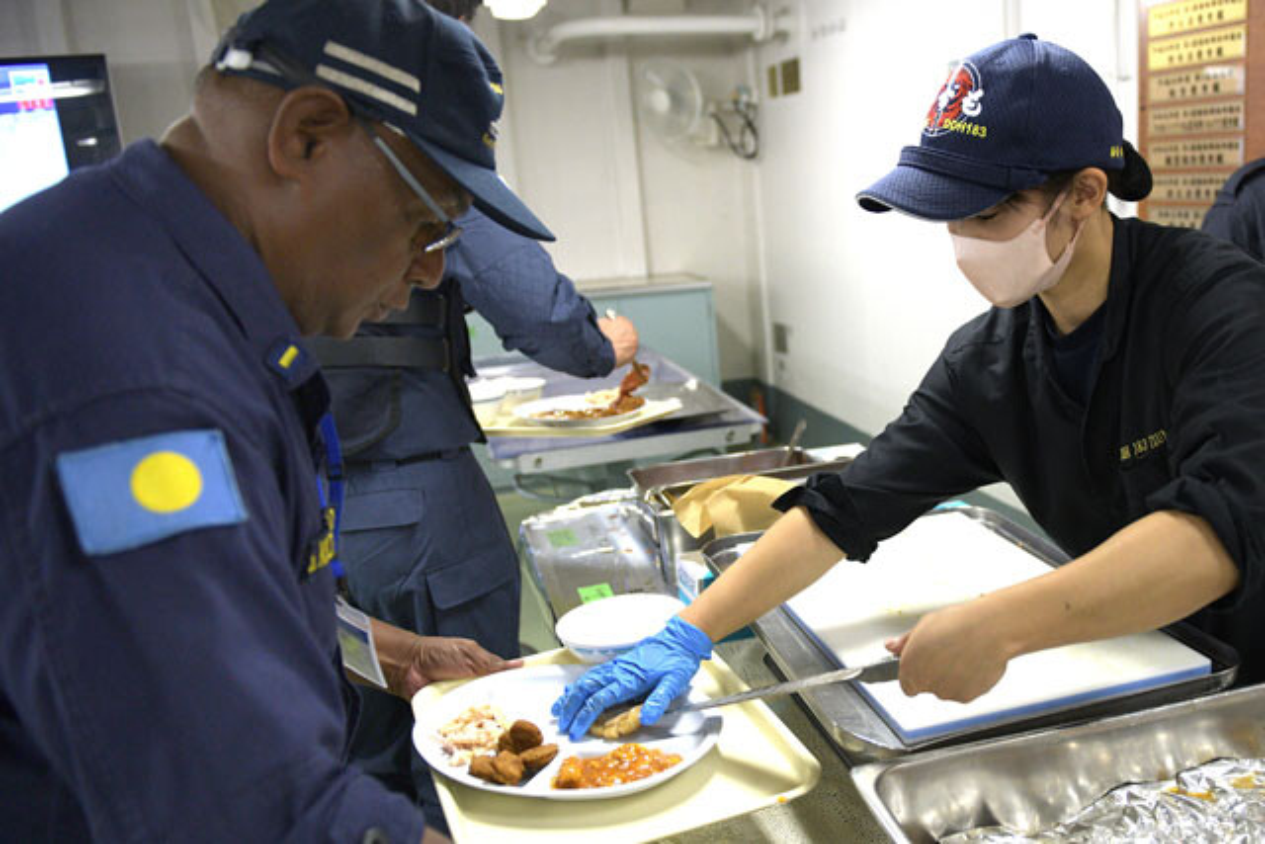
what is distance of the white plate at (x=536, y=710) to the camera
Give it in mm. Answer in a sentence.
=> From where the picture was taken, the white plate at (x=536, y=710) is about 1245 millimeters away.
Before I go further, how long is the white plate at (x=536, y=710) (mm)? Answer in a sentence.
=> Measured end to end, the white plate at (x=536, y=710) is approximately 276 millimeters.
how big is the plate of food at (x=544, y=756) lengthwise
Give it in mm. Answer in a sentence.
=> The object referred to as the plate of food at (x=544, y=756) is roughly 253 millimeters long.
